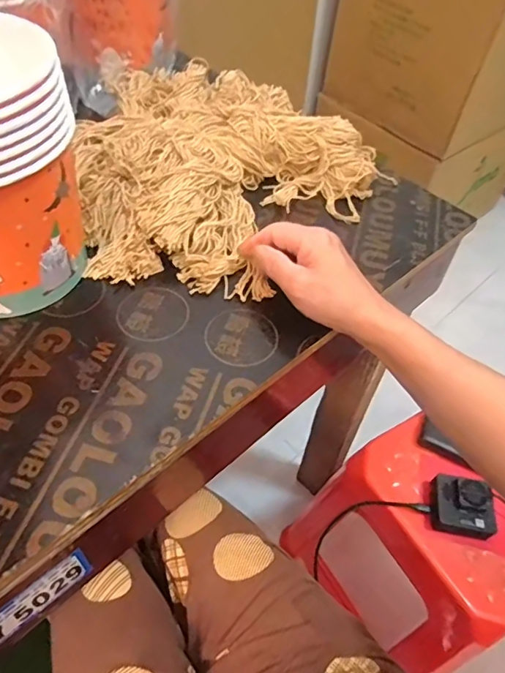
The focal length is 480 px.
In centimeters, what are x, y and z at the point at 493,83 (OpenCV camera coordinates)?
(67.2, -70.5, 132.7)

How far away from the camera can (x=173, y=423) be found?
1.182 ft

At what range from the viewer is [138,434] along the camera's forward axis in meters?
0.353

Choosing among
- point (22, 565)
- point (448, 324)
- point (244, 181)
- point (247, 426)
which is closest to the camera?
point (22, 565)

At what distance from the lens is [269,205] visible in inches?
20.92

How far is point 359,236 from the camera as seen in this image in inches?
19.89

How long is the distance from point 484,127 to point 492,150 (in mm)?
114

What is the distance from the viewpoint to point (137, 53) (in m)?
0.640

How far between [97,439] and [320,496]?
3.004 feet

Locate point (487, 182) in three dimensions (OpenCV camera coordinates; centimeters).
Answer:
(82.0, -53.7, 166.0)

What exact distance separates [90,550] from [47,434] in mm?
216

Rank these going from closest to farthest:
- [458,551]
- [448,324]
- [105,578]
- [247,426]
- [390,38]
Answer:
[105,578], [458,551], [247,426], [390,38], [448,324]

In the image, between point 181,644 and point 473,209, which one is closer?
point 181,644

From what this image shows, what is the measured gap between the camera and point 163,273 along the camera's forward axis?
0.457m

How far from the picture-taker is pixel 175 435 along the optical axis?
35.3cm

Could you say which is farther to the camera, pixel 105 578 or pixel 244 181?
pixel 244 181

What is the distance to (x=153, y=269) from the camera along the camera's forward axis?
452mm

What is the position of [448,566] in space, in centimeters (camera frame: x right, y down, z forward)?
(26.1, 30.6, 63.4)

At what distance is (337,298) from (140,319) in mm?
173

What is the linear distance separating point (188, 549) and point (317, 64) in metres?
1.375

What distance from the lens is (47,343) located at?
0.399m

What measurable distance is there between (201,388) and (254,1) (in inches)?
51.13

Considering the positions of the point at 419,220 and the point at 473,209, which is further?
the point at 473,209
